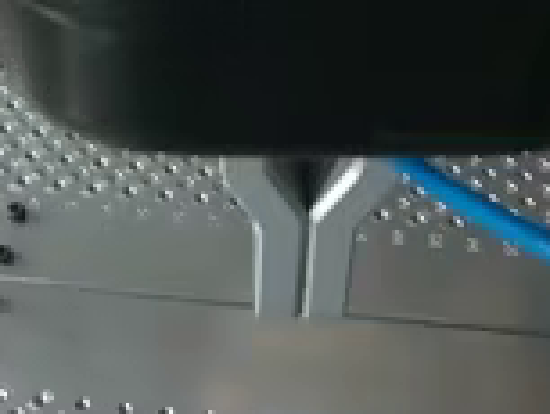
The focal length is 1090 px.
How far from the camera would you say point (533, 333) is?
55.7 centimetres

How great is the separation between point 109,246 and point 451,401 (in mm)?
193

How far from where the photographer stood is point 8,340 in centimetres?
53.1

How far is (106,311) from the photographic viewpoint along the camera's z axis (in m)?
0.546

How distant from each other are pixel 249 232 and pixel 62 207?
103 millimetres

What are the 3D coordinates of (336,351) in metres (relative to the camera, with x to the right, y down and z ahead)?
(0.030, 0.071, 0.540)

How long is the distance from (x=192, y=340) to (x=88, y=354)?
5.2 centimetres

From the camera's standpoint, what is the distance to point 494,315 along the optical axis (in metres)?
0.562

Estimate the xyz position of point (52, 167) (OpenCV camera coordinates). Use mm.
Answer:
(-126, -22, 610)

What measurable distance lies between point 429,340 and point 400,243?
6.4cm

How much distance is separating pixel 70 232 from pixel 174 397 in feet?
0.388

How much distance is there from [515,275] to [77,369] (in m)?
0.233

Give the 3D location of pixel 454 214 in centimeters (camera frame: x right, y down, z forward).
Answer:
(9.9, 0.4, 60.7)

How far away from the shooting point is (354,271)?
57.4 centimetres

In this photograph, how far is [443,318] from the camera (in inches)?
21.95

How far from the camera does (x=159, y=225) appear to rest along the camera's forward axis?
0.587m

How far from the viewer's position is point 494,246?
0.594 m

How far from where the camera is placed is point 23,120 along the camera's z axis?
63.5cm
